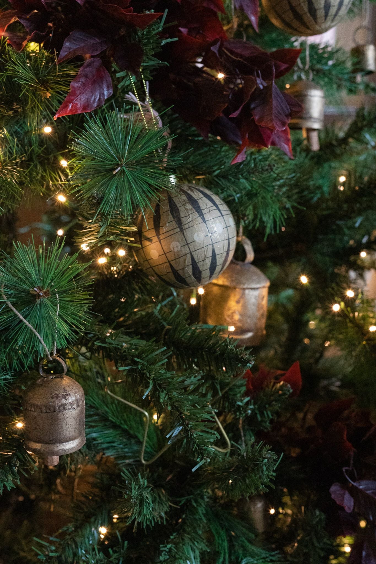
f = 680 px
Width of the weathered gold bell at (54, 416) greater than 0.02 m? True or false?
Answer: true
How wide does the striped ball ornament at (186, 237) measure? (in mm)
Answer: 80 mm
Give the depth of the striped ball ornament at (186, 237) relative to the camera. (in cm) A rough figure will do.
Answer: 56 cm
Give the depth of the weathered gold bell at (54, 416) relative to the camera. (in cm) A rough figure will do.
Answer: 51 cm
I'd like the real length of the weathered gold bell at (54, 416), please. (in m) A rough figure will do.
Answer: 0.08 m
